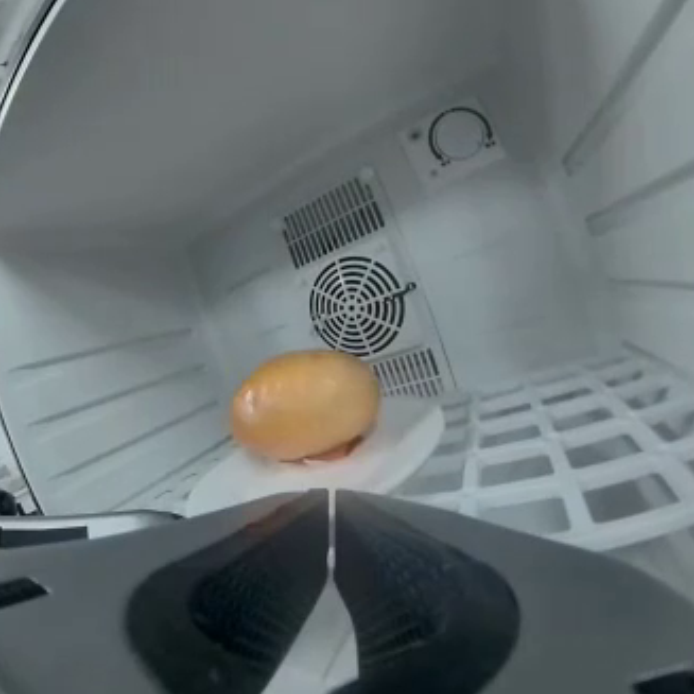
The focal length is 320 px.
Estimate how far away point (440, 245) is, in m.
0.224
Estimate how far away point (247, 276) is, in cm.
29.9
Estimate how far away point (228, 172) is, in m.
0.231
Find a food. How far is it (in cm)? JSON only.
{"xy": [313, 406], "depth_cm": 15.7}
